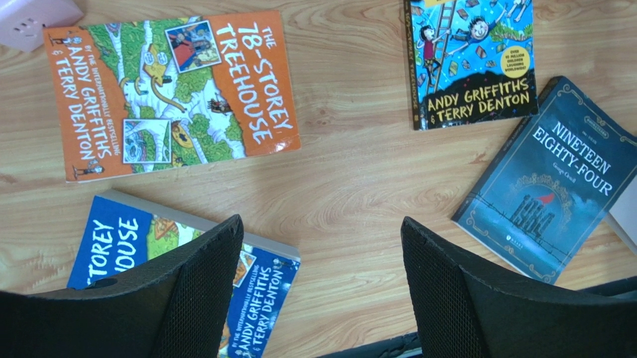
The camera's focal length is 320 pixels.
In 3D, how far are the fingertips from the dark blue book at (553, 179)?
Approx. 356 mm.
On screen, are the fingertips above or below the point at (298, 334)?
Above.
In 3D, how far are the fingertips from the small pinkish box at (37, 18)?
Approx. 289 mm.
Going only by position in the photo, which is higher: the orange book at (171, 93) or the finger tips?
The orange book at (171, 93).
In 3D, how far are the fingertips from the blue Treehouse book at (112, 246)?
Approx. 247 mm.
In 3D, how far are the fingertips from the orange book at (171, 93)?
Approx. 212 mm.
